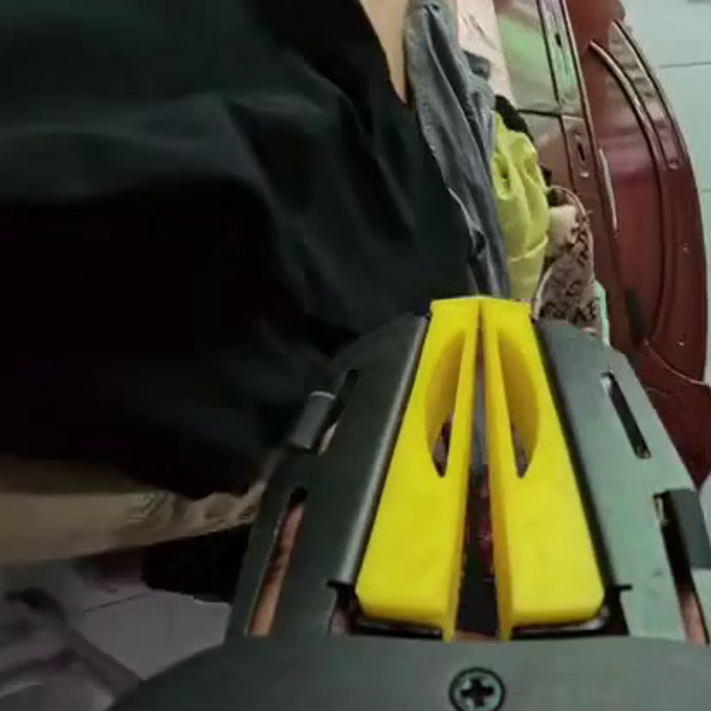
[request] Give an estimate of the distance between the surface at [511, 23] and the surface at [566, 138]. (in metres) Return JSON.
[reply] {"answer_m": 0.7}
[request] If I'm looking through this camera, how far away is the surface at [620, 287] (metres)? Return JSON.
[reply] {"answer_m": 1.7}
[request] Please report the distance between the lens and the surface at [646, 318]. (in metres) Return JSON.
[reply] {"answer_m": 1.7}
